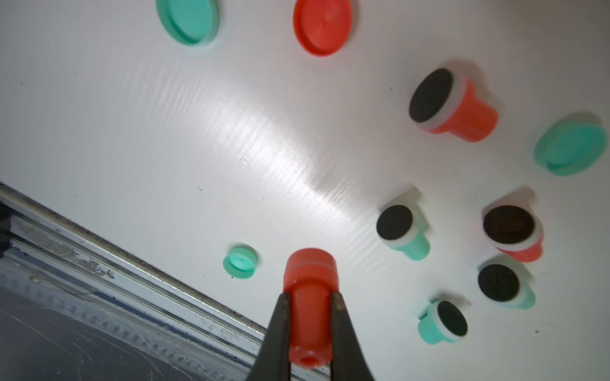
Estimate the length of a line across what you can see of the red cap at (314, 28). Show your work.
True size ≈ 2.6 cm
Opposite edges: (294, 28), (350, 28)
Apparent size = 350 - 294 = 56 px
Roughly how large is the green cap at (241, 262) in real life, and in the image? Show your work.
True size ≈ 2.6 cm
Opposite edges: (226, 256), (255, 268)
Apparent size = √((255 - 226)² + (268 - 256)²) = 31 px
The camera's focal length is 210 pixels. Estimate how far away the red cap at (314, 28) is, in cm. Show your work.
Distance = focal length × true size / apparent size = 210 × 2.6 / 56 = 9.8 cm
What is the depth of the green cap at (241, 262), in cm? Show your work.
Distance = focal length × true size / apparent size = 210 × 2.6 / 31 = 17.6 cm
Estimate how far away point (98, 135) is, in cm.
13.5
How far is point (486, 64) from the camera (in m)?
0.10
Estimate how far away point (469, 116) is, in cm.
9.5
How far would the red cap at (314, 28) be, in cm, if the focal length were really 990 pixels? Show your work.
Distance = focal length × true size / apparent size = 990 × 2.6 / 56 = 46.0 cm
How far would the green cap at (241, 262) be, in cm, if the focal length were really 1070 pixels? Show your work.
Distance = focal length × true size / apparent size = 1070 × 2.6 / 31 = 89.7 cm
